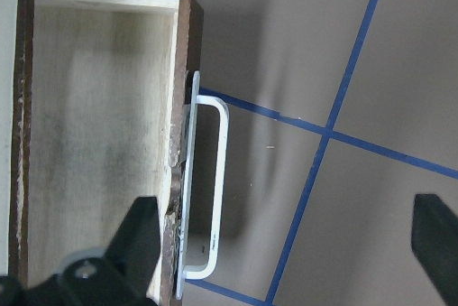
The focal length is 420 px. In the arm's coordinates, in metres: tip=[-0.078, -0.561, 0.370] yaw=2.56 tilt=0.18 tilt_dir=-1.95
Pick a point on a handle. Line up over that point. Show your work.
Handle: at (196, 273)
Where the gripper would land: (281, 126)
Error right in the picture ≈ -0.099 m
Error up in the picture ≈ -0.162 m
Picture right, in the arm's axes = (cos(yaw), sin(yaw)) = (cos(2.56), sin(2.56)) = (-0.836, 0.549)
Picture up, in the arm's axes = (-sin(yaw), cos(yaw)) = (-0.549, -0.836)
Move = error right × picture right + error up × picture up = -0.099 × (-0.836, 0.549) + (-0.162) × (-0.549, -0.836) = (0.172, 0.081) m
Goal = tip + move = (-0.078, -0.561) + (0.172, 0.081) = (0.094, -0.480) m
Length of the move = √(0.172² + 0.081²) = 0.190 m
Lined up to begin with (within 0.02 m)? 0.190 ≥ 0.02, so no
